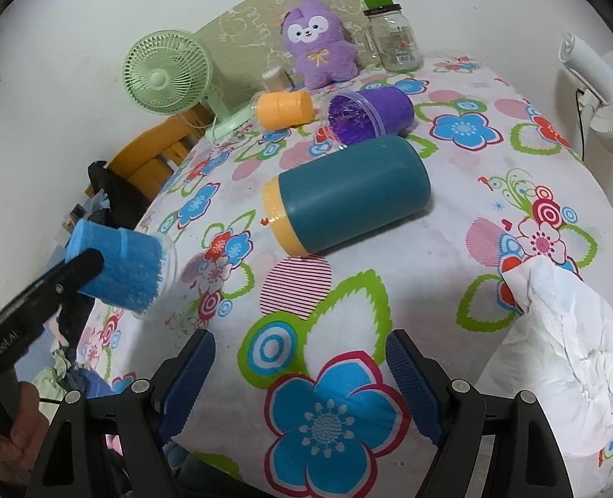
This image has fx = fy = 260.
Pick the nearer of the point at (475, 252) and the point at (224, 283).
The point at (475, 252)
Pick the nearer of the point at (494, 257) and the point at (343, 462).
The point at (343, 462)
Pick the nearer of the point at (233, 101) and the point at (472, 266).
The point at (472, 266)
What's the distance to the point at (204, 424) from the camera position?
0.144 m
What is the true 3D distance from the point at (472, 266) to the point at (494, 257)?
0.018 m
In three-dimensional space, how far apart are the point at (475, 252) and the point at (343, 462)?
0.147 m
